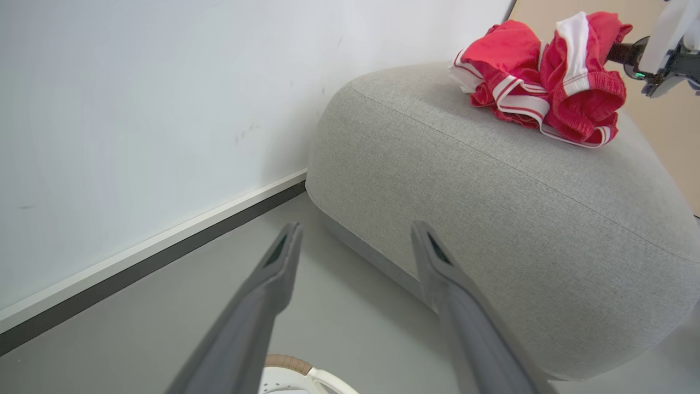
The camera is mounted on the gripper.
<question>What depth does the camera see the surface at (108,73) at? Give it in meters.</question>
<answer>0.277 meters.</answer>
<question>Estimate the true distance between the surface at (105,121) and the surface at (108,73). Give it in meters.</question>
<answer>0.055 meters.</answer>
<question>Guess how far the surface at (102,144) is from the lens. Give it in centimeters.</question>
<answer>30.6 centimeters.</answer>
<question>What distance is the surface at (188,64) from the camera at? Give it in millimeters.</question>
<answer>337 millimeters.</answer>
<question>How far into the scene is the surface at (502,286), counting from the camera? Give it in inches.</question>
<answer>13.5 inches.</answer>
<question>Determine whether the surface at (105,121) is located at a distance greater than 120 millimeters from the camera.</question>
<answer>Yes.</answer>
